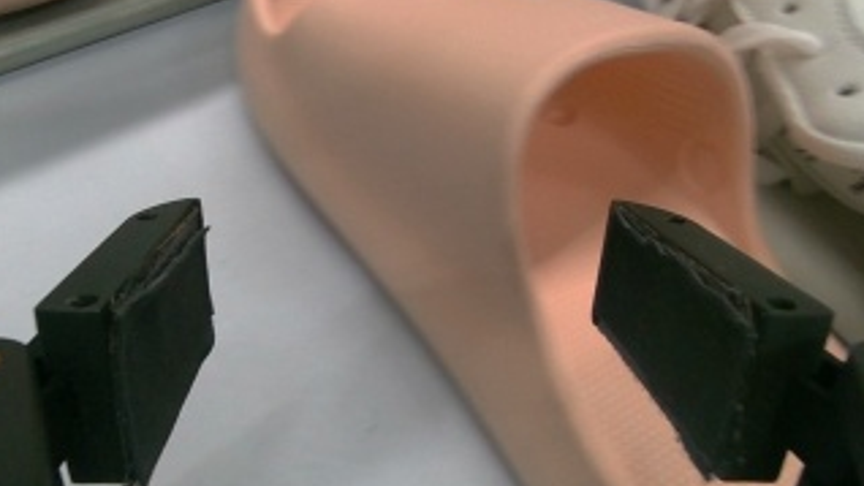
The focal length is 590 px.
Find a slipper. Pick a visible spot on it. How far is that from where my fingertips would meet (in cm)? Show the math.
Where the fingertips would meet: pixel (420, 281), depth ≈ 11.2 cm
Slipper: pixel (476, 101), depth ≈ 11.8 cm
Forward = object depth - fingertip depth = 11.8 - 11.2 = 0.6 cm
Right of the fingertips ≈ 1.2 cm
Down from the fingertips ≈ -3.6 cm
Total distance = sqrt(forward^2 + right^2 + down^2) = sqrt(0.6^2 + 1.2^2 + (-3.6)^2) = 3.8 cm
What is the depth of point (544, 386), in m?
0.129
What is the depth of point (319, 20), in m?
0.155
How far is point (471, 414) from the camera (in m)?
0.160
